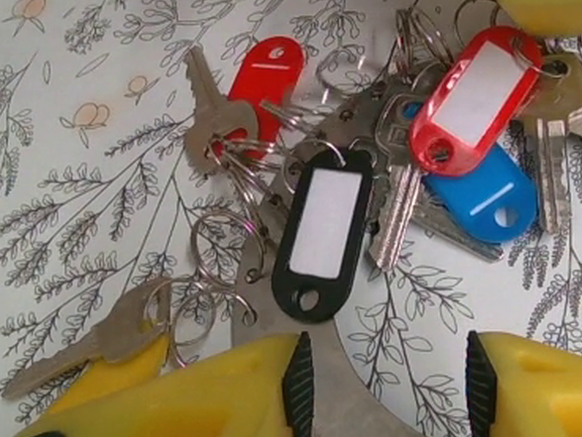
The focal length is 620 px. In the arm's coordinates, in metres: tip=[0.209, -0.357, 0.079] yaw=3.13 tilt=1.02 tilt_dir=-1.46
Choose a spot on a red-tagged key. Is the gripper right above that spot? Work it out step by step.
Red-tagged key: at (477, 95)
Going straight down, the gripper lands at: (440, 417)
Offset right in the image ≈ 0.017 m
Offset up in the image ≈ 0.081 m
Image right, in the arm's axes = (cos(yaw), sin(yaw)) = (cos(3.13), sin(3.13)) = (-1.000, 0.012)
Image up, in the arm's axes = (-sin(yaw), cos(yaw)) = (-0.012, -1.000)
Move = offset right * image right + offset up * image up = 0.017 * (-1.000, 0.012) + 0.081 * (-0.012, -1.000) = (-0.018, -0.081) m
Goal = tip + move = (0.209, -0.357) + (-0.018, -0.081) = (0.191, -0.438) m
Distance to move = sqrt((-0.018)^2 + (-0.081)^2) = 0.083 m
Lined up (within 0.02 m)? 0.083 >= 0.02, so no
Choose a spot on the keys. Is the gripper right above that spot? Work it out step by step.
Keys: at (388, 207)
Going straight down, the gripper lands at: (440, 417)
Offset right in the image ≈ -0.012 m
Offset up in the image ≈ 0.055 m
Image right, in the arm's axes = (cos(yaw), sin(yaw)) = (cos(3.13), sin(3.13)) = (-1.000, 0.012)
Image up, in the arm's axes = (-sin(yaw), cos(yaw)) = (-0.012, -1.000)
Move = offset right * image right + offset up * image up = -0.012 * (-1.000, 0.012) + 0.055 * (-0.012, -1.000) = (0.011, -0.055) m
Goal = tip + move = (0.209, -0.357) + (0.011, -0.055) = (0.220, -0.412) m
Distance to move = sqrt(0.011^2 + (-0.055)^2) = 0.056 m
Lined up (within 0.02 m)? 0.056 >= 0.02, so no
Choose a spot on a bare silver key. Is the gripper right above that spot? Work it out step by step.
Bare silver key: at (104, 333)
Going straight down, the gripper lands at: (440, 417)
Offset right in the image ≈ -0.091 m
Offset up in the image ≈ 0.023 m
Image right, in the arm's axes = (cos(yaw), sin(yaw)) = (cos(3.13), sin(3.13)) = (-1.000, 0.012)
Image up, in the arm's axes = (-sin(yaw), cos(yaw)) = (-0.012, -1.000)
Move = offset right * image right + offset up * image up = -0.091 * (-1.000, 0.012) + 0.023 * (-0.012, -1.000) = (0.091, -0.024) m
Goal = tip + move = (0.209, -0.357) + (0.091, -0.024) = (0.300, -0.381) m
Distance to move = sqrt(0.091^2 + (-0.024)^2) = 0.094 m
Lined up (within 0.02 m)? 0.094 >= 0.02, so no
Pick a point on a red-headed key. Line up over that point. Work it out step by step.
Red-headed key: at (254, 81)
Going straight down, the gripper lands at: (440, 417)
Offset right in the image ≈ -0.054 m
Offset up in the image ≈ 0.102 m
Image right, in the arm's axes = (cos(yaw), sin(yaw)) = (cos(3.13), sin(3.13)) = (-1.000, 0.012)
Image up, in the arm's axes = (-sin(yaw), cos(yaw)) = (-0.012, -1.000)
Move = offset right * image right + offset up * image up = -0.054 * (-1.000, 0.012) + 0.102 * (-0.012, -1.000) = (0.053, -0.103) m
Goal = tip + move = (0.209, -0.357) + (0.053, -0.103) = (0.262, -0.460) m
Distance to move = sqrt(0.053^2 + (-0.103)^2) = 0.116 m
Lined up before moving (within 0.02 m)? 0.116 >= 0.02, so no
